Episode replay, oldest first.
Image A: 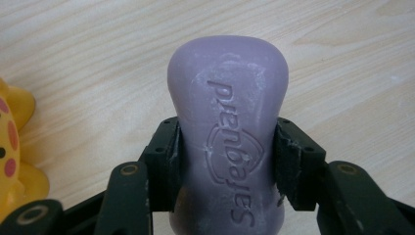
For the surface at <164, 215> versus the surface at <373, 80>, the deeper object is the surface at <373, 80>.
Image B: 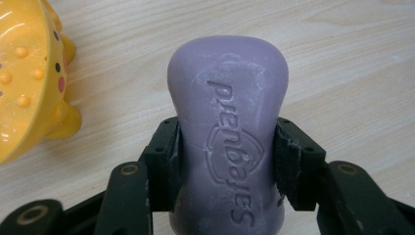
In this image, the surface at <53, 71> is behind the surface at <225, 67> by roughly 0.05 m.
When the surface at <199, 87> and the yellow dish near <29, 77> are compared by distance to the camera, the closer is the surface at <199, 87>.
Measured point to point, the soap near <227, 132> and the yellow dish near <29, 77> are 0.16 m apart.
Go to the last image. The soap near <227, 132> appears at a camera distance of 0.07 m.
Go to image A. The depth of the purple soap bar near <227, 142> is 0.07 m.
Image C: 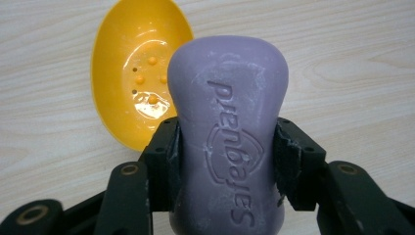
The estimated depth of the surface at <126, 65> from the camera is 0.18 m.
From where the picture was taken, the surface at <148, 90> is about 0.18 m away.
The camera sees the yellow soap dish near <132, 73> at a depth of 0.18 m.
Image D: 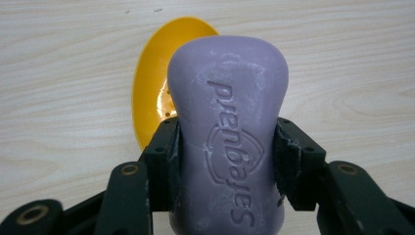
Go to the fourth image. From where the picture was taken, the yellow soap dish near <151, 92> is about 0.17 m away.
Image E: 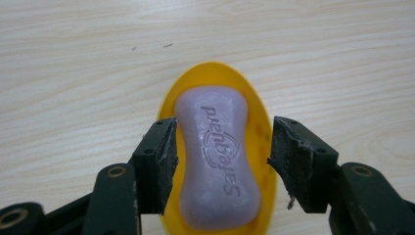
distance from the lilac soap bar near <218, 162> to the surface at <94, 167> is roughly 0.11 m
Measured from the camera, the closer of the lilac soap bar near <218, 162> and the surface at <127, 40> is the lilac soap bar near <218, 162>.
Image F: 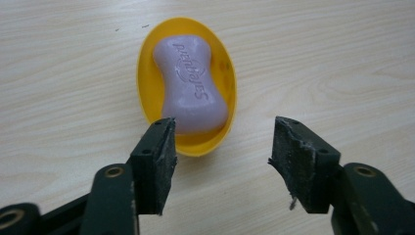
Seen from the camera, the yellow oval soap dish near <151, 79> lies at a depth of 0.18 m.
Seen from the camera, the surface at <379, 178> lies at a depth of 0.06 m.
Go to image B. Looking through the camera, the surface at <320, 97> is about 0.19 m away.
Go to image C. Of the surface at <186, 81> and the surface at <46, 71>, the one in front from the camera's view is the surface at <186, 81>.
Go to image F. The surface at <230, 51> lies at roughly 0.25 m from the camera.
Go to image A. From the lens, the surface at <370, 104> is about 0.18 m away.
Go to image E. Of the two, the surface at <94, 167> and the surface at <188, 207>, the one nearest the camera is the surface at <188, 207>.
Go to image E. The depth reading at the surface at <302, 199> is 0.08 m.
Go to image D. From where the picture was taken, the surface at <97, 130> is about 0.19 m away.
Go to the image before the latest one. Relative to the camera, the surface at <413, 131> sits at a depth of 0.21 m.
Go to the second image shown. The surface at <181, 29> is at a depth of 0.19 m.
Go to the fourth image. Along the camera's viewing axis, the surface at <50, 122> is 0.19 m out.
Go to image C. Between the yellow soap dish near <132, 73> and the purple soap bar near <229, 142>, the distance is 0.14 m.
